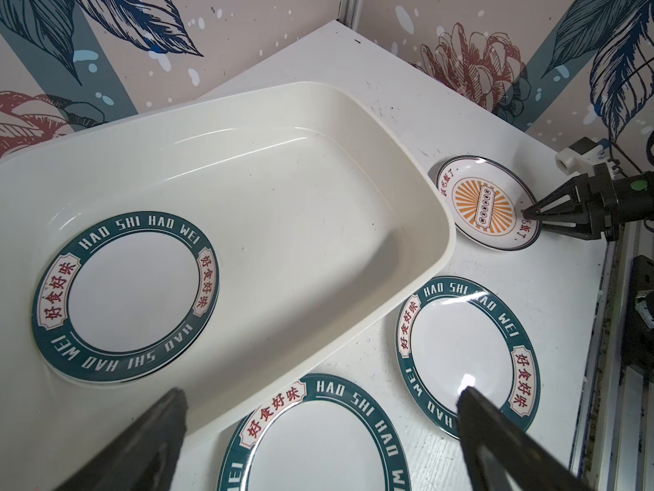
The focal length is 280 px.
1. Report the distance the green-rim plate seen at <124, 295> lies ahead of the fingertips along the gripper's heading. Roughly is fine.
20 centimeters
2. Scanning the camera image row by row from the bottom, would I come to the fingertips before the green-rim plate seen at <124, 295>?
yes
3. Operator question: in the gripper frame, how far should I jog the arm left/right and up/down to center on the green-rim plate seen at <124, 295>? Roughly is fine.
22 centimeters to the left and 10 centimeters down
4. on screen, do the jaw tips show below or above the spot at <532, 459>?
above
